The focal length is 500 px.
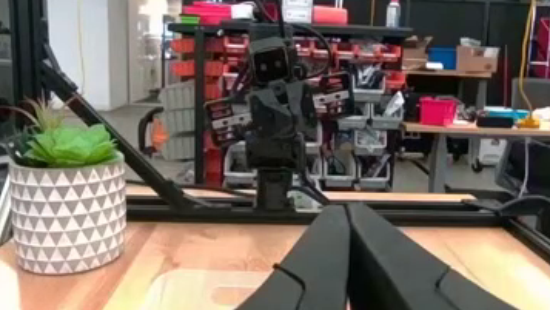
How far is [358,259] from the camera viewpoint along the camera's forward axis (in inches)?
3.28

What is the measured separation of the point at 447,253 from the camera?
0.69 metres

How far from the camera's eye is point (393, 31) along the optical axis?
239.5 cm

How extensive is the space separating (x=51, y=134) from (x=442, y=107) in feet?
7.23

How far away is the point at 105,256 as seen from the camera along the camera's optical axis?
628mm

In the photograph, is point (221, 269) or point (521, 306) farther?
point (221, 269)

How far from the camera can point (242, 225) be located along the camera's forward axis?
30.63 inches

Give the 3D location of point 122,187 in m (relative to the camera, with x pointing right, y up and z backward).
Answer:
(-0.194, -0.041, -0.647)

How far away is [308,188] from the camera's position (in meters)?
0.82

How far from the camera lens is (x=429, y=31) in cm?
465.6

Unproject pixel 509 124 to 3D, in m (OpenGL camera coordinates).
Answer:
(1.234, 0.162, -2.569)

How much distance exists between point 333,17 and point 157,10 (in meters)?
3.58

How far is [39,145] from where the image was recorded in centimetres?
58.6

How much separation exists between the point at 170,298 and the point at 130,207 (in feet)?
0.91

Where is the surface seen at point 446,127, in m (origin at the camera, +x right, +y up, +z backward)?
(0.865, 0.140, -2.483)

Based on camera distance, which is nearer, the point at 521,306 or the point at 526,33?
the point at 521,306

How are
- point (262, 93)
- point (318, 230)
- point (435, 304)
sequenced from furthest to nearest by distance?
point (262, 93)
point (318, 230)
point (435, 304)

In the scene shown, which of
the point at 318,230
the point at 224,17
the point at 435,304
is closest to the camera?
the point at 435,304

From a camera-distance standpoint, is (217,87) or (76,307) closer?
(76,307)

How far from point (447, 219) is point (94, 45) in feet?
17.57

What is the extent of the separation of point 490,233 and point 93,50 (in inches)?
212.82

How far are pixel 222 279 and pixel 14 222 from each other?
25.6 cm

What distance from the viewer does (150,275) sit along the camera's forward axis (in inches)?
23.92
